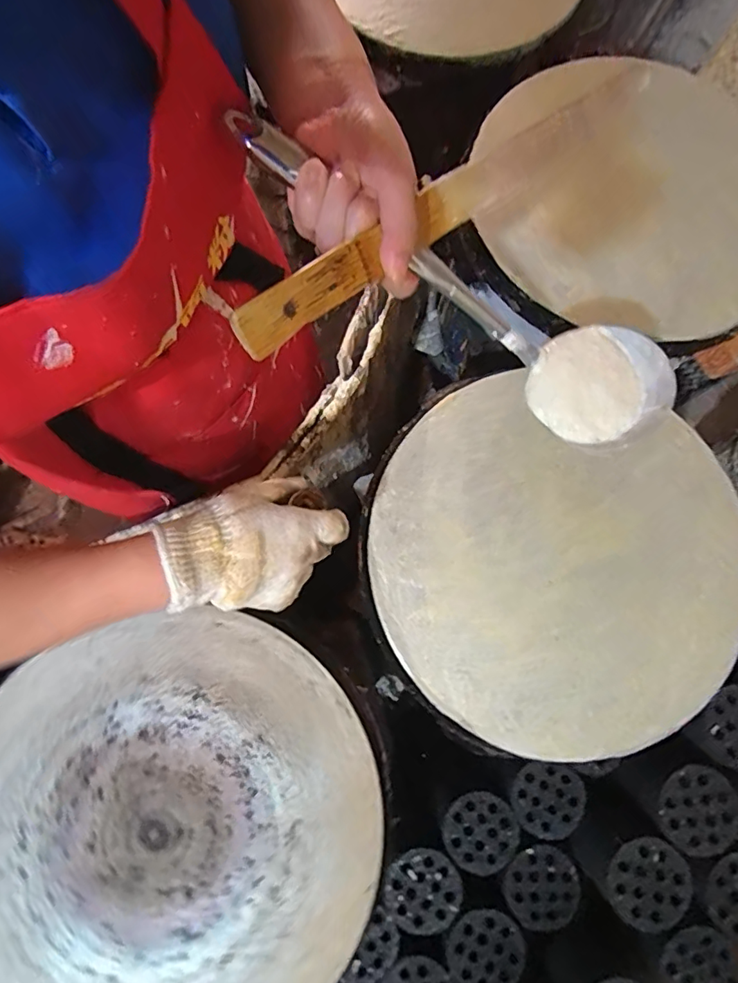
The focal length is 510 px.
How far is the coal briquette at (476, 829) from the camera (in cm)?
70.7
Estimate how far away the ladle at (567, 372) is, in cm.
33.3
